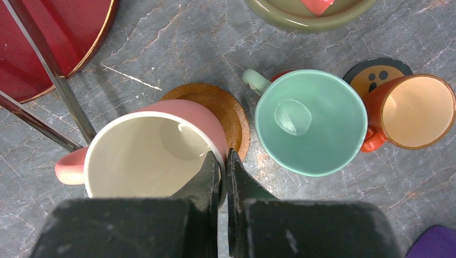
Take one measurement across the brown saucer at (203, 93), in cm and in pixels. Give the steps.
True span ≈ 8.9 cm
Edge pixels: (180, 86), (249, 136)
Apparent span = sqrt((249 - 180)^2 + (136 - 86)^2) = 85 px
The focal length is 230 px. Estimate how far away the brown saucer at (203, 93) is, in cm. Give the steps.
Depth = focal length * true span / apparent span = 230 * 8.9 / 85 = 24.1 cm
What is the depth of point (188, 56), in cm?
24.3
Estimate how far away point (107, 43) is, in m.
0.241
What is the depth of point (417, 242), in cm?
27.9
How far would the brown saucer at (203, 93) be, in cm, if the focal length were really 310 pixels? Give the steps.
Depth = focal length * true span / apparent span = 310 * 8.9 / 85 = 32.5 cm
